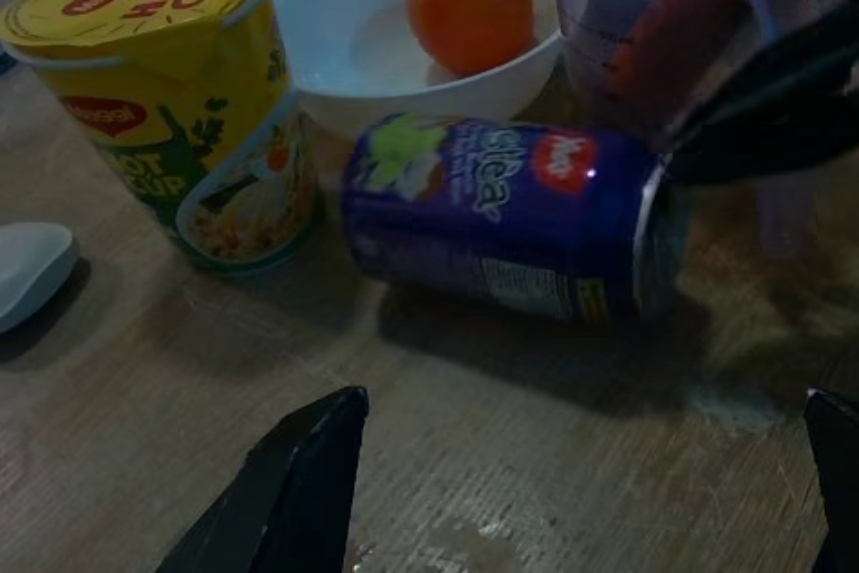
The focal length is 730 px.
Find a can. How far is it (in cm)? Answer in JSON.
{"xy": [547, 219], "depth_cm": 23.5}
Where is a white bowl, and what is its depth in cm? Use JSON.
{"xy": [360, 69], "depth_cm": 39.3}
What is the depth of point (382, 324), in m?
0.278
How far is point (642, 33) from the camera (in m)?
0.277
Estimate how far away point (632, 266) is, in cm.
23.2
